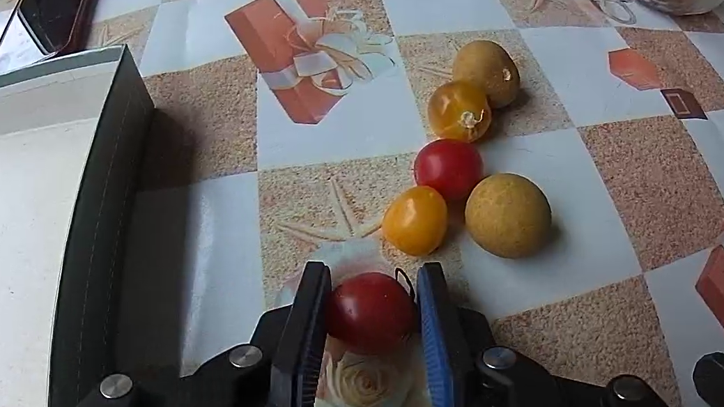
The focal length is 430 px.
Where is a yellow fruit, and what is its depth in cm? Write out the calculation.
Pixel: (415, 219)
Endpoints: (398, 250), (438, 193)
Apparent size = √((438 - 398)² + (250 - 193)²) = 70 px
Physical size ≈ 2.1 cm
Depth = focal length · physical size / apparent size = 430 · 2.1 / 70 = 12.9 cm
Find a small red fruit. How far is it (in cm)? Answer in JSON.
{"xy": [371, 311], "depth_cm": 10.5}
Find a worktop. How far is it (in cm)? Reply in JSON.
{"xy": [537, 52], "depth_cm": 19.3}
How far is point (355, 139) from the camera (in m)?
0.162
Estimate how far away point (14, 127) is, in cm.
16.2
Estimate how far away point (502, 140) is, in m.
0.162
